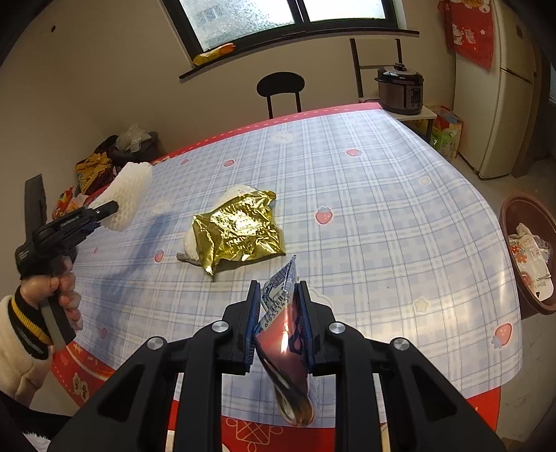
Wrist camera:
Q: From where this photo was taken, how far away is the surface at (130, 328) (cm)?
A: From the viewpoint of this photo, the surface at (130, 328) is 27 cm away.
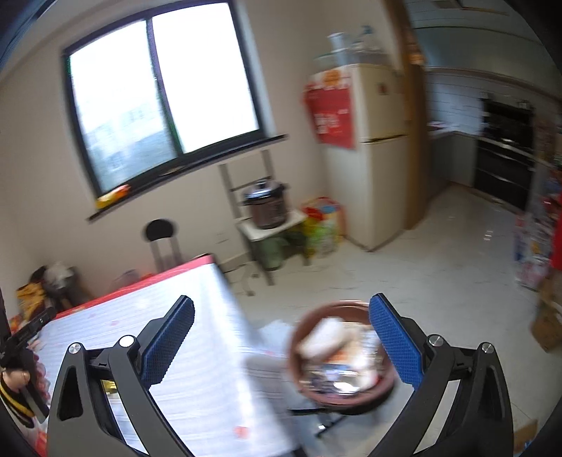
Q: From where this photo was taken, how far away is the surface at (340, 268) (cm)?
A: From the viewpoint of this photo, the surface at (340, 268) is 155 cm away.
